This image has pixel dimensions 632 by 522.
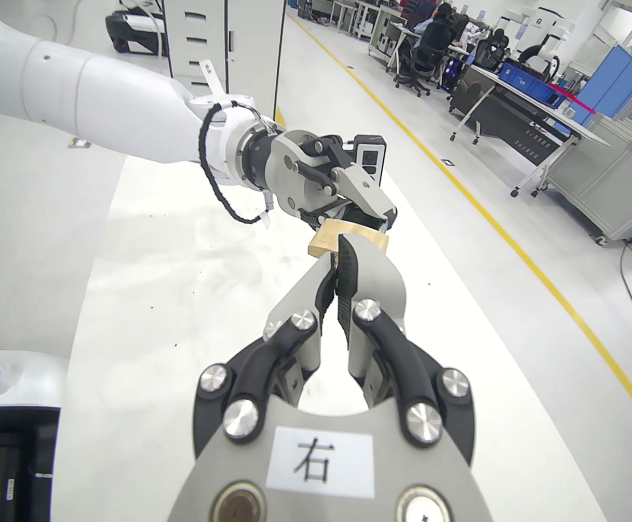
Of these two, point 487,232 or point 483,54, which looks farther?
point 483,54

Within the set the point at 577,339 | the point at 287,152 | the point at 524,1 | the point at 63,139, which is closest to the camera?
the point at 287,152

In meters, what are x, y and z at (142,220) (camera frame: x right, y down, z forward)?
(-0.305, -0.072, 0.424)

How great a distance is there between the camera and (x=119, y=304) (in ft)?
1.090

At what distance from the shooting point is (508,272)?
1571mm

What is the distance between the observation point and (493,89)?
244.2 cm

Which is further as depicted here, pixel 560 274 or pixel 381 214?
pixel 560 274

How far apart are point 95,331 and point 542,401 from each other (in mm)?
1644

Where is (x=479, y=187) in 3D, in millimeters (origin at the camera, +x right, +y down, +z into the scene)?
(1540, -686, 2203)

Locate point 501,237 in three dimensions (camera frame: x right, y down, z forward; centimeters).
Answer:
(140.7, -17.6, 178.1)

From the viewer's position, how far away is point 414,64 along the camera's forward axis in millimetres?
3931

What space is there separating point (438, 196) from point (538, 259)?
2.842 ft

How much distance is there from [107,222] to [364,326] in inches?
19.97

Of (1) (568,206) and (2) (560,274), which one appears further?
(1) (568,206)

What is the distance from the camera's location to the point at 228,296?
0.363m

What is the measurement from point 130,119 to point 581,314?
2.315m

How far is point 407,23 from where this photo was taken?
3839 millimetres

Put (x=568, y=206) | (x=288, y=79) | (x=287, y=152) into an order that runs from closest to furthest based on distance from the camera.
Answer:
(x=287, y=152) → (x=568, y=206) → (x=288, y=79)

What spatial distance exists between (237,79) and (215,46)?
24.6cm

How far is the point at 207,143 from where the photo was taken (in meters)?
0.261

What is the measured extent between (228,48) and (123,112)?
1952mm

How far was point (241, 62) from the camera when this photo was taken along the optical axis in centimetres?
168.0

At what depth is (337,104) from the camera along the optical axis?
288.2 centimetres
